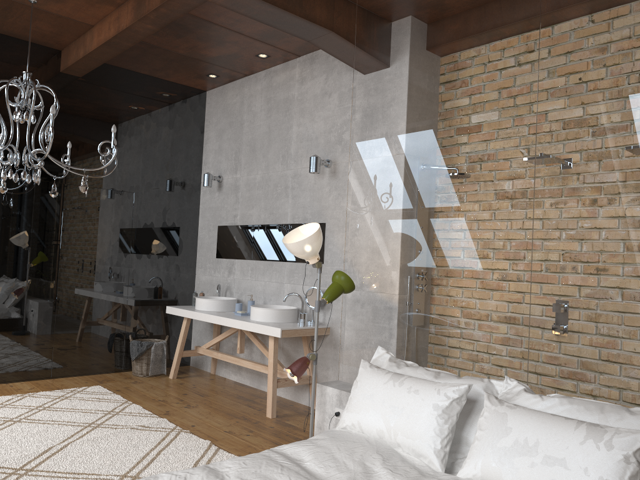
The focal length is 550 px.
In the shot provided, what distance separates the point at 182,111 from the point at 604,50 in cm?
497

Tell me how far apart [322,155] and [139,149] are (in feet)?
7.67

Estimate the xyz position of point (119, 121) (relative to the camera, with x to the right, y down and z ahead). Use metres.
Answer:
(-2.21, -1.30, 6.11)

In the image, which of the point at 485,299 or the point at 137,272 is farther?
the point at 137,272

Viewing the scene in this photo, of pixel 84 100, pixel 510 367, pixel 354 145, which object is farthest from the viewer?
pixel 84 100

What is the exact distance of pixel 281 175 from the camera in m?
5.62

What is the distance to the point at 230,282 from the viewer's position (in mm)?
6173

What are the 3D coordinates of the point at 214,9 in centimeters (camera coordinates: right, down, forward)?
(-87, -190, 458)

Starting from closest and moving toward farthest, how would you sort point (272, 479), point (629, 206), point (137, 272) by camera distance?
1. point (272, 479)
2. point (629, 206)
3. point (137, 272)

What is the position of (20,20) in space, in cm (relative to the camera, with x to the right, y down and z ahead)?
(-270, -198, 500)

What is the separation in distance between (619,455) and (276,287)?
12.6 ft

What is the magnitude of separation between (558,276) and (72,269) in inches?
189

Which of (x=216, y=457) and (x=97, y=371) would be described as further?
(x=97, y=371)

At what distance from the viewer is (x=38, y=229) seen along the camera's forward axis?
556 cm

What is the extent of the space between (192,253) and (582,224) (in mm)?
4885

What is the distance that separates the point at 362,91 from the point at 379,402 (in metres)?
2.19

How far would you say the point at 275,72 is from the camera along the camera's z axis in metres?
5.81

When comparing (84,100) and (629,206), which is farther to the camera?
(84,100)

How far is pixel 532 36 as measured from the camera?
3.03m

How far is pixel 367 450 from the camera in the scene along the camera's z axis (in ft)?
8.67

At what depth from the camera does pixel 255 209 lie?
19.4ft

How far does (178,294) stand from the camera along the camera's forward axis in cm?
660

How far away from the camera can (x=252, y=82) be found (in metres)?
6.11
